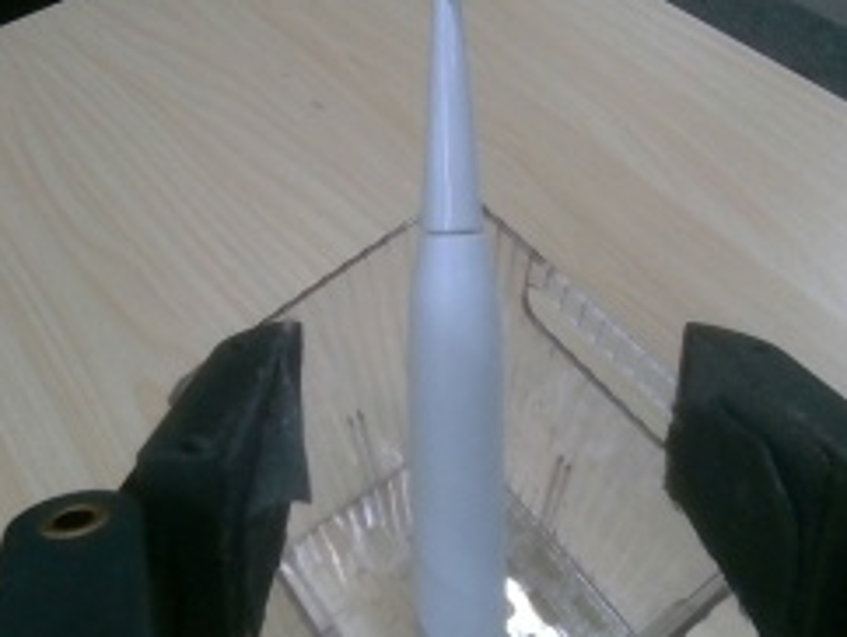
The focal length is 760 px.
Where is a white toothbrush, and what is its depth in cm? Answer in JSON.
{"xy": [453, 295], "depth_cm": 18.0}
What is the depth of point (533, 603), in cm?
24.7
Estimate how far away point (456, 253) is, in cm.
17.9
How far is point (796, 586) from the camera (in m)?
0.073
